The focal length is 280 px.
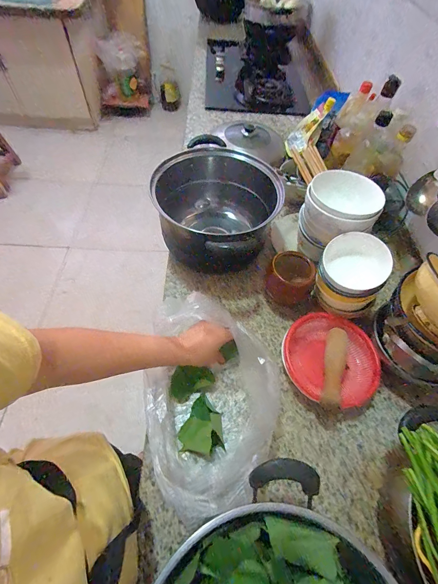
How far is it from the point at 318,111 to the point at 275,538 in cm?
104.5

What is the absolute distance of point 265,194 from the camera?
2.498 feet

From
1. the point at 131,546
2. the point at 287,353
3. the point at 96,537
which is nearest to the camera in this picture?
the point at 96,537

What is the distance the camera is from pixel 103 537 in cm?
32.6

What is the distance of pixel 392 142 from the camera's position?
0.67m

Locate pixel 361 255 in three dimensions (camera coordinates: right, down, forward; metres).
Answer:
(0.271, -0.069, 0.537)

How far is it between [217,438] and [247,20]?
5.136ft

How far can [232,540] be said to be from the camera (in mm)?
361

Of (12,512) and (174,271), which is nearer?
(12,512)

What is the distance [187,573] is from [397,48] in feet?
4.33

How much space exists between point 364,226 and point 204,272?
35.6cm

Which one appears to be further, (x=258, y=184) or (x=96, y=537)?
(x=258, y=184)

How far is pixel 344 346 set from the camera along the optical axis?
559 mm

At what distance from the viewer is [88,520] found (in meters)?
0.33

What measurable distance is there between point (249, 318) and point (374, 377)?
0.868 feet

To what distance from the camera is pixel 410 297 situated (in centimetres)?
48.6

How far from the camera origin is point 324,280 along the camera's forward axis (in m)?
0.59

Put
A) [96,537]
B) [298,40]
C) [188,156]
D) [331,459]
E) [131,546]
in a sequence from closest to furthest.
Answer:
[96,537], [131,546], [331,459], [188,156], [298,40]

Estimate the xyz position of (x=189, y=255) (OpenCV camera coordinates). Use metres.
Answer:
(-0.071, -0.089, 0.683)

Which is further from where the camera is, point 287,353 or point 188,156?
point 188,156

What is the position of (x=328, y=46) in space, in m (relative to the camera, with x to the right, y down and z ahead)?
(0.518, -1.156, 1.333)

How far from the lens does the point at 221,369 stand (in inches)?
21.87

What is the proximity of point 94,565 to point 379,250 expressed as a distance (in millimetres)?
602
